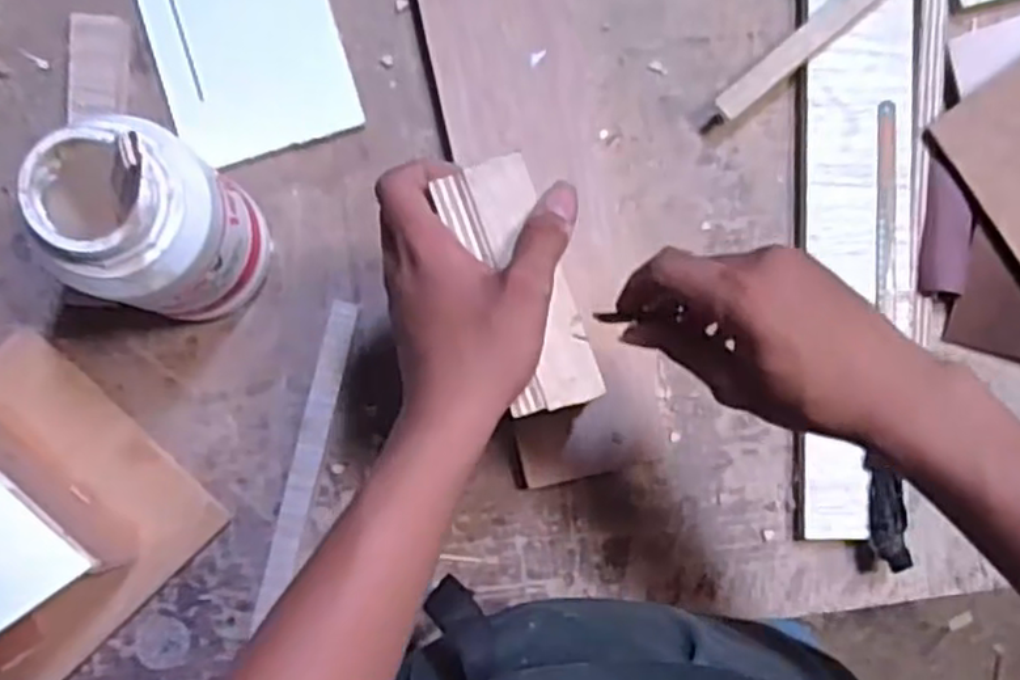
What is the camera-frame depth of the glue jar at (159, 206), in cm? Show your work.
Edge pixels: (22, 218), (265, 218)
Physical span across the line of sight: about 14.1 cm
Span in pixels = 265 - 22 = 243 px
Focal length: about 870 px
Distance from the camera = focal length * physical span / span in pixels = 870 * 14.1 / 243 = 50.5 cm
